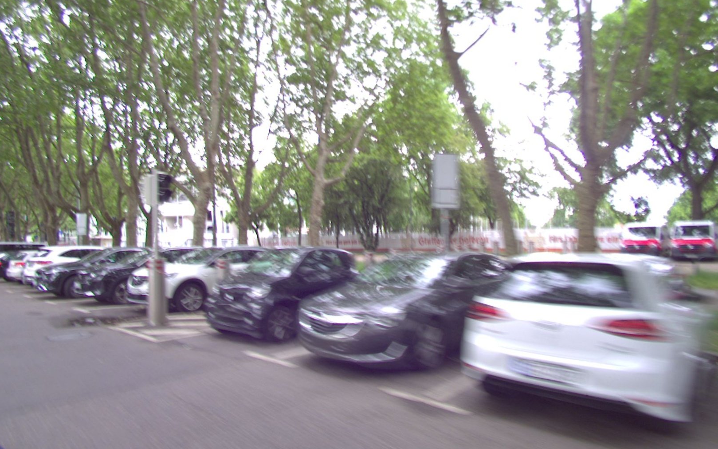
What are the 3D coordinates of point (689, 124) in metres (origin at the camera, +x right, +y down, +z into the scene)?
(21.90, -6.45, 29.89)

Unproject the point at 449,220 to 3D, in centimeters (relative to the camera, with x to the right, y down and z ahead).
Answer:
(894, -42, 4367)

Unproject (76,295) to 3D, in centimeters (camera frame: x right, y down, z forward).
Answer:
(-737, 181, 1138)

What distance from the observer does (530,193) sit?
50426 mm

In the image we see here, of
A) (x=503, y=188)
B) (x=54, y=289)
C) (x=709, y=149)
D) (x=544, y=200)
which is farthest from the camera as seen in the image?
(x=544, y=200)

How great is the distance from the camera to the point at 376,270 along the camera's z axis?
6.16 metres

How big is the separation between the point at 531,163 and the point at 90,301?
49.1m

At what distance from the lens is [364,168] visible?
4764 centimetres

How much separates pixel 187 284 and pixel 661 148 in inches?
1586

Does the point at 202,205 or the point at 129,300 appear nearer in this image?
the point at 129,300

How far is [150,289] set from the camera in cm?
990

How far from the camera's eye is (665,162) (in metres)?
38.2

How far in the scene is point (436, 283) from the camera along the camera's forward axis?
561 centimetres

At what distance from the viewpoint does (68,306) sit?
31.2 ft

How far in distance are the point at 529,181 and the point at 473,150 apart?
305 inches

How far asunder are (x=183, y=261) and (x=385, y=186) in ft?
127

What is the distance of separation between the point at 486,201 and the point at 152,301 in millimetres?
35111

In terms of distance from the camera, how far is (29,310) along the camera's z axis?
28.6 feet

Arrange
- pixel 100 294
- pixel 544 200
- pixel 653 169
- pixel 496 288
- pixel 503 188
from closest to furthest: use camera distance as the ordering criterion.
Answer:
pixel 496 288 → pixel 503 188 → pixel 100 294 → pixel 653 169 → pixel 544 200

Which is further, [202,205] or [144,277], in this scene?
[202,205]

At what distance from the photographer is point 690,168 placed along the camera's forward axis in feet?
120

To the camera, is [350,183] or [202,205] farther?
[350,183]

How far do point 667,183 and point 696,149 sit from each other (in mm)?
11923
